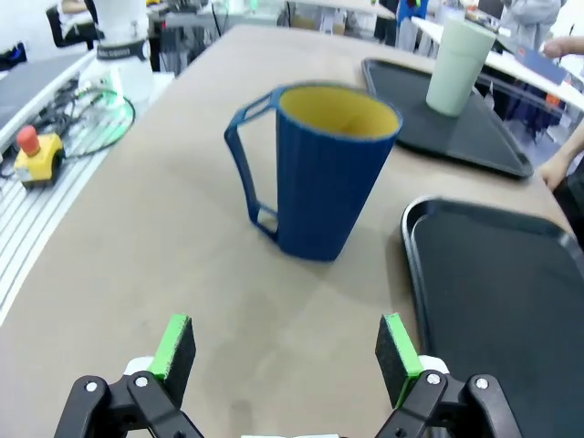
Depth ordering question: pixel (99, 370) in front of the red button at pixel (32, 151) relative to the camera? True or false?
true

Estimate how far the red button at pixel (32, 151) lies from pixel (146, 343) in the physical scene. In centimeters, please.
Around 45.7 cm, point to point.

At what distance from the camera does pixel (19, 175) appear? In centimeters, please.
43.3 cm from the camera.

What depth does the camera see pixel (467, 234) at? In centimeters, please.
Estimated at 29.6 cm.

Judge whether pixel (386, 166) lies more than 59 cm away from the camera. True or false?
false

